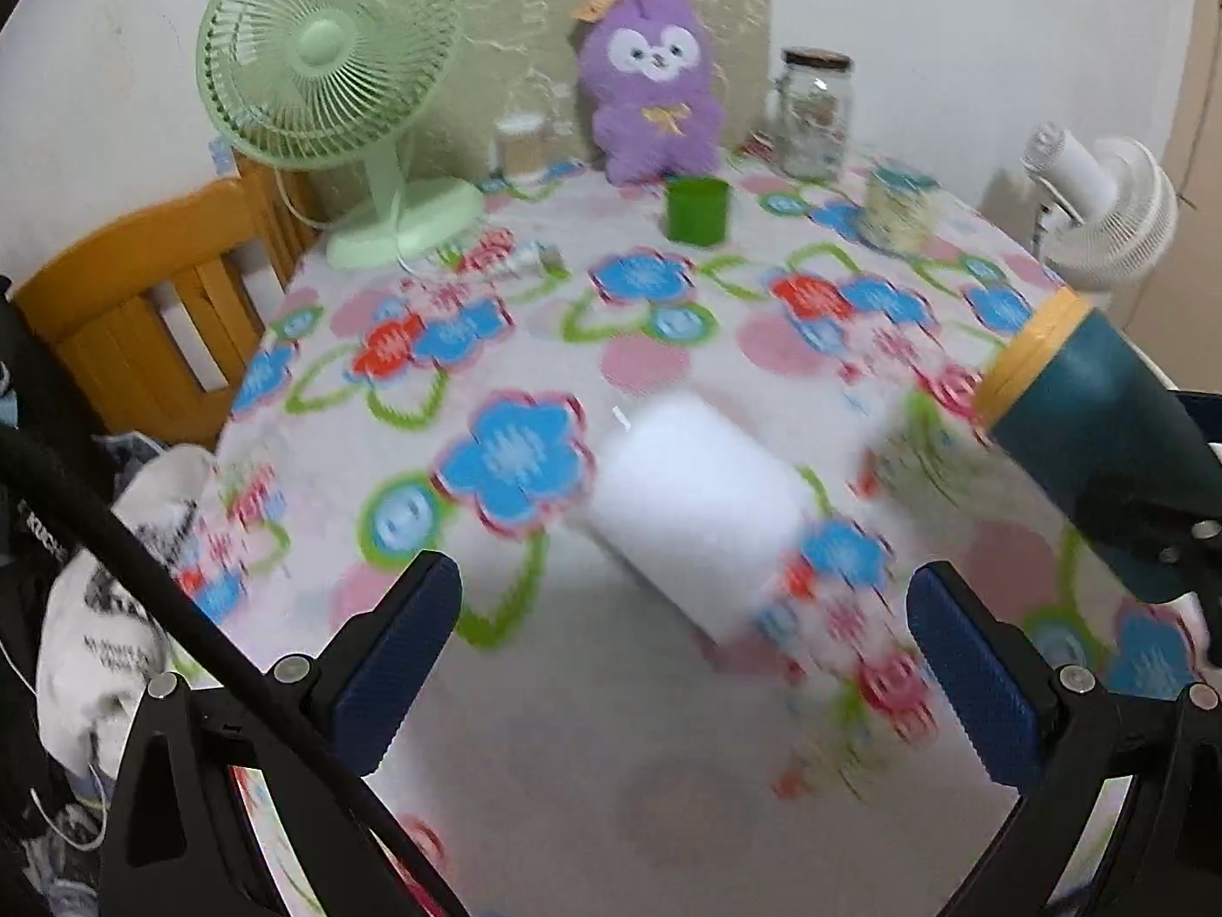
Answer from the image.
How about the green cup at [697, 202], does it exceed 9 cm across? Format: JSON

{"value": false}

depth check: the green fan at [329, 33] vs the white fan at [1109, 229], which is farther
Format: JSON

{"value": "white fan"}

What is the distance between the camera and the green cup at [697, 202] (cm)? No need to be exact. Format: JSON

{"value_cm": 39}

